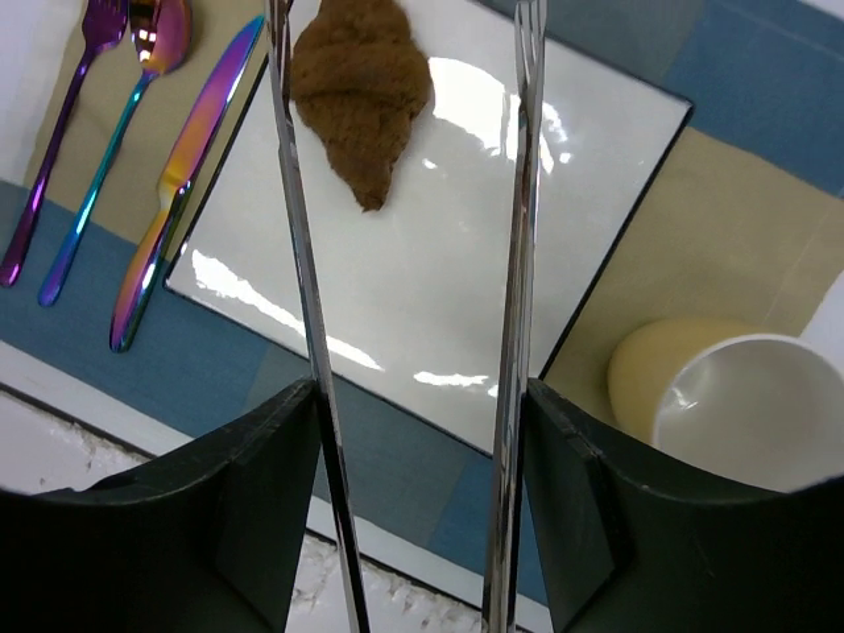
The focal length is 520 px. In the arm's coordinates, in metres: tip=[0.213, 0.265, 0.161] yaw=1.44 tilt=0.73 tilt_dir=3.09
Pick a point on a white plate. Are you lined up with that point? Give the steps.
White plate: pixel (462, 303)
Spot straight below the gripper: (439, 318)
Error right in the picture ~ 0.013 m
Error up in the picture ~ 0.008 m
Picture right, in the arm's axes = (cos(yaw), sin(yaw)) = (cos(1.44), sin(1.44)) = (0.130, 0.991)
Picture up, in the arm's axes = (-sin(yaw), cos(yaw)) = (-0.991, 0.130)
Move = error right * picture right + error up * picture up = 0.013 * (0.130, 0.991) + 0.008 * (-0.991, 0.130) = (-0.006, 0.014) m
New position = tip + move = (0.213, 0.265) + (-0.006, 0.014) = (0.207, 0.279) m
Length of the move = sqrt((-0.006)**2 + 0.014**2) = 0.015 m
Lined up (within 0.02 m)? 0.015 < 0.02, so yes
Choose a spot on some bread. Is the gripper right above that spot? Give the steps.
Bread: pixel (359, 86)
Spot straight below the gripper: (439, 318)
Error right in the picture ~ -0.035 m
Error up in the picture ~ 0.115 m
Picture right, in the arm's axes = (cos(yaw), sin(yaw)) = (cos(1.44), sin(1.44)) = (0.130, 0.991)
Picture up, in the arm's axes = (-sin(yaw), cos(yaw)) = (-0.991, 0.130)
Move = error right * picture right + error up * picture up = -0.035 * (0.130, 0.991) + 0.115 * (-0.991, 0.130) = (-0.119, -0.020) m
New position = tip + move = (0.213, 0.265) + (-0.119, -0.020) = (0.094, 0.245) m
Length of the move = sqrt((-0.119)**2 + (-0.020)**2) = 0.121 m
Lined up (within 0.02 m)? 0.121 >= 0.02, so no
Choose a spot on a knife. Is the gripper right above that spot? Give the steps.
Knife: pixel (185, 172)
Spot straight below the gripper: (439, 318)
Error right in the picture ~ -0.148 m
Error up in the picture ~ 0.084 m
Picture right, in the arm's axes = (cos(yaw), sin(yaw)) = (cos(1.44), sin(1.44)) = (0.130, 0.991)
Picture up, in the arm's axes = (-sin(yaw), cos(yaw)) = (-0.991, 0.130)
Move = error right * picture right + error up * picture up = -0.148 * (0.130, 0.991) + 0.084 * (-0.991, 0.130) = (-0.102, -0.136) m
New position = tip + move = (0.213, 0.265) + (-0.102, -0.136) = (0.111, 0.129) m
Length of the move = sqrt((-0.102)**2 + (-0.136)**2) = 0.170 m
Lined up (within 0.02 m)? 0.170 >= 0.02, so no
